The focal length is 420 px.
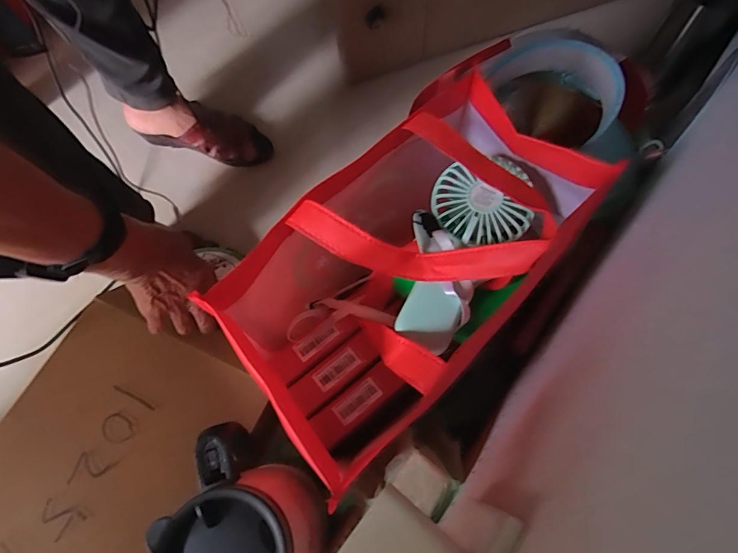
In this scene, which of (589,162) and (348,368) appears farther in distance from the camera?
(348,368)

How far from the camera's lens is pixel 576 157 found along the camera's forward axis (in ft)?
1.025

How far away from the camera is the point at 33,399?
1.513 ft

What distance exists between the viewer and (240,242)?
63.1cm

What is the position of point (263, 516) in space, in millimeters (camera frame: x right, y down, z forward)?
(-69, 157, 272)

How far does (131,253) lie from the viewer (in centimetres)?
38.5

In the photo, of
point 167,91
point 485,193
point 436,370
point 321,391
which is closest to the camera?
point 436,370

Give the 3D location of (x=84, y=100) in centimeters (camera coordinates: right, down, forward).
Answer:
(-42.9, -26.5, 62.9)

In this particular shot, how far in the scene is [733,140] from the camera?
1.492 feet

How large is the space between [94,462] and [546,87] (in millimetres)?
690

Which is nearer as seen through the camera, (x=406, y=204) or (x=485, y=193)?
(x=485, y=193)

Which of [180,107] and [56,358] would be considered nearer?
[56,358]

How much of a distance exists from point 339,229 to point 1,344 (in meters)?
0.602

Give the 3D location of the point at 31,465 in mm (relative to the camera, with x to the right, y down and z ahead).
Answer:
(-354, 199, 438)

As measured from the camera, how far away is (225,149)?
66.3 centimetres

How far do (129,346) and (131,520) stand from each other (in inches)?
7.04

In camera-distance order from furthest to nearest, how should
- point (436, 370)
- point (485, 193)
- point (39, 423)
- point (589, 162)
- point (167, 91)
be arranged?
1. point (167, 91)
2. point (39, 423)
3. point (485, 193)
4. point (589, 162)
5. point (436, 370)

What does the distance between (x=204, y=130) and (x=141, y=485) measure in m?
0.485

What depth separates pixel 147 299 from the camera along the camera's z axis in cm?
41.4

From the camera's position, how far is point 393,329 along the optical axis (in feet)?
1.053

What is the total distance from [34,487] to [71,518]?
2.12 inches

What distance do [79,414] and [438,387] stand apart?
41.9 centimetres

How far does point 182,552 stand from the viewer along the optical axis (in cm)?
26.4
